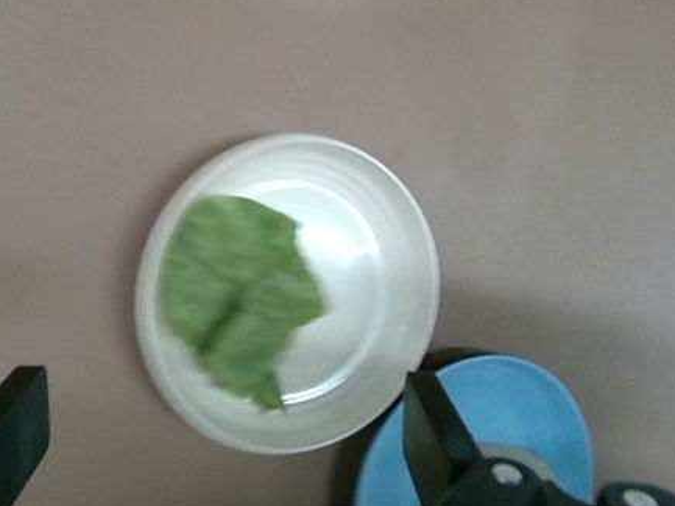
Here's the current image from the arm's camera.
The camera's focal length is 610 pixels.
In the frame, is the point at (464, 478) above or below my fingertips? The point at (464, 478) appears below the fingertips in the frame.
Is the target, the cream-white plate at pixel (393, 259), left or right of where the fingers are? Right, as far as I can tell.
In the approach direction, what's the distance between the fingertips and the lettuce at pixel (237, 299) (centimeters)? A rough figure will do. Roughly 19 centimeters.
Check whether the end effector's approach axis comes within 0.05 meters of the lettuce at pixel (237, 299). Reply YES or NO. YES
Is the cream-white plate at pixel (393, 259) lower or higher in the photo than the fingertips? The cream-white plate at pixel (393, 259) is higher in the photo.
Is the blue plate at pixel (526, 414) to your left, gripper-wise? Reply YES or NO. NO
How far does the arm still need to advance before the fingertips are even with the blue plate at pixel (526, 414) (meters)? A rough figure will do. 0.27 meters more.
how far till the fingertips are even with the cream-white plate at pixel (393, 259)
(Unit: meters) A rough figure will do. Approx. 0.24 meters.
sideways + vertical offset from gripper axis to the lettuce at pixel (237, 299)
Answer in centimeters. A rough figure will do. Shift 1 centimeter left and 3 centimeters down.
